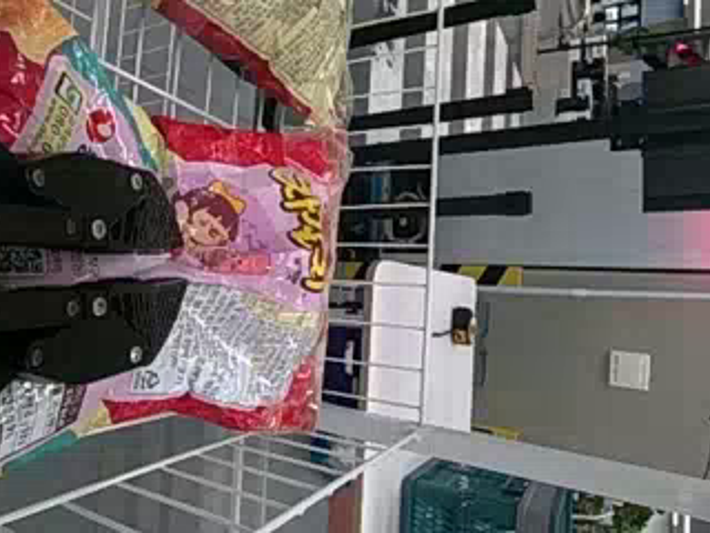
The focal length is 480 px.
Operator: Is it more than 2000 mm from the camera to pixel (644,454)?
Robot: No
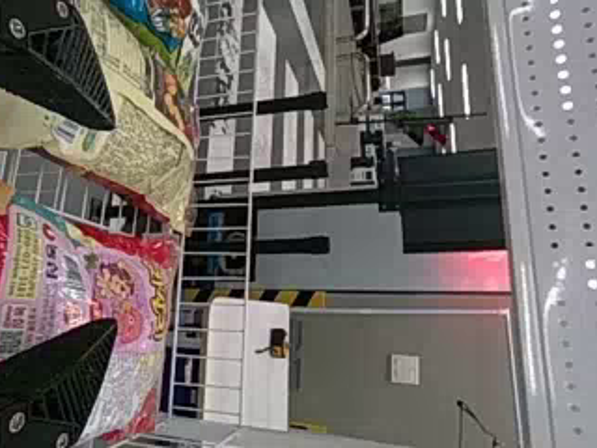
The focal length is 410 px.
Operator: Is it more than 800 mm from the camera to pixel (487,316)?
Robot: Yes
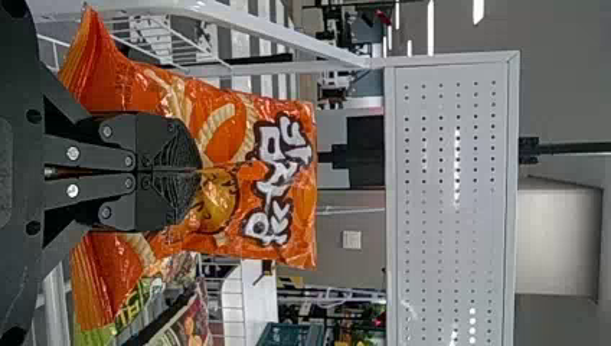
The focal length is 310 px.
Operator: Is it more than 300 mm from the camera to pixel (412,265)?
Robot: Yes
